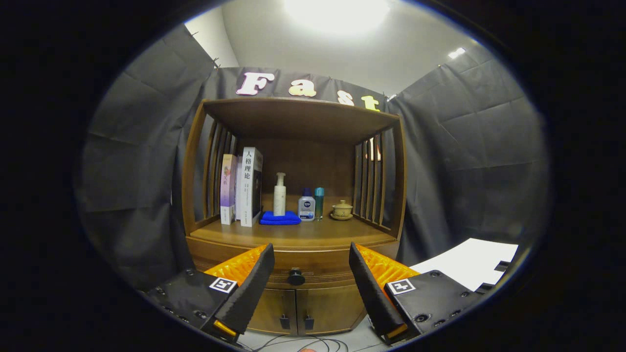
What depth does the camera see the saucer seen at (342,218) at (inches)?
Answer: 23.1 inches
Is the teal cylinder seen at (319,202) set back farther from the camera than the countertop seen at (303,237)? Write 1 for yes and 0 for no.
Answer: 1
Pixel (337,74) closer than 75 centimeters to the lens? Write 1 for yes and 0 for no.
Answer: 0
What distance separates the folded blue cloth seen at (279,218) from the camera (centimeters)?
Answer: 49.5 centimeters
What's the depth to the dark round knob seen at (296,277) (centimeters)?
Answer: 26.2 centimeters
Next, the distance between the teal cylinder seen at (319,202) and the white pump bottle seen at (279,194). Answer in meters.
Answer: 0.150 meters
